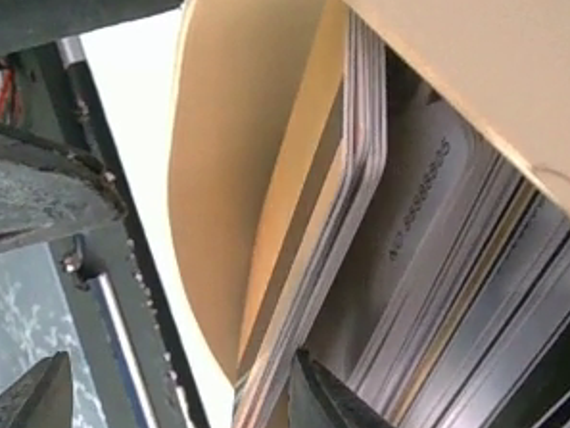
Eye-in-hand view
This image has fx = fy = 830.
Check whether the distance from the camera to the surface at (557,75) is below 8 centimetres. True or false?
False.

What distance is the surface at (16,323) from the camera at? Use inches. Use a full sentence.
The range from the camera to the surface at (16,323) is 22.8 inches.

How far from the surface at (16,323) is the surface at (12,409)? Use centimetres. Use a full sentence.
The distance separating the surface at (12,409) and the surface at (16,323) is roughly 50.1 centimetres.

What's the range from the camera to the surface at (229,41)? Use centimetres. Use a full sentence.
The distance from the camera to the surface at (229,41) is 16.2 centimetres.

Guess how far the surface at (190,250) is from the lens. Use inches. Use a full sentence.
Seen from the camera, the surface at (190,250) lies at a depth of 7.5 inches.

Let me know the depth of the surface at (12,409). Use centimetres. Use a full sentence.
From where the picture was taken, the surface at (12,409) is about 10.8 centimetres away.

